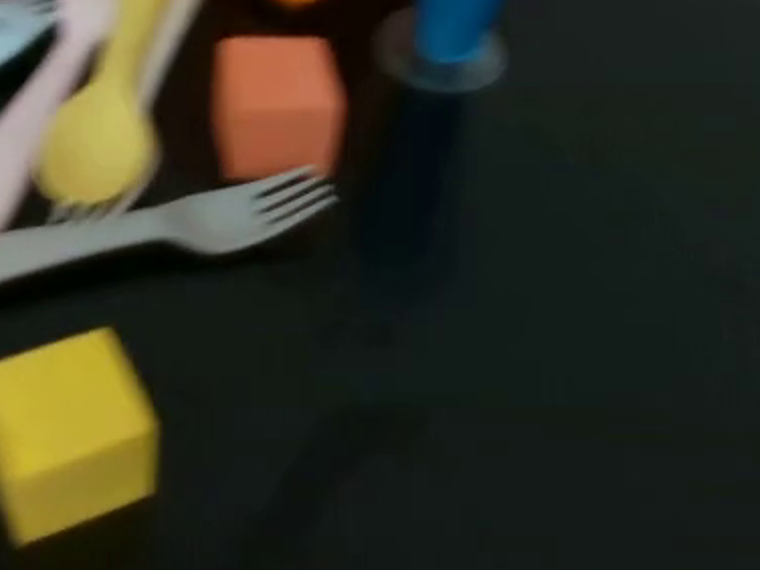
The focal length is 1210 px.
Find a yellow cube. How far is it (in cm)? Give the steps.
Location: (63, 423)
Opposite edges: (33, 350), (97, 513)
Apparent size = √((97 − 33)² + (513 − 350)²) = 175 px
Real size ≈ 4.6 cm
Depth = focal length × real size ÷ apparent size = 1210 × 4.6 ÷ 175 = 31.8 cm
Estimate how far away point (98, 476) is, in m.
0.315
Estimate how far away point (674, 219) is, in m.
0.456
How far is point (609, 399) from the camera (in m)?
0.389
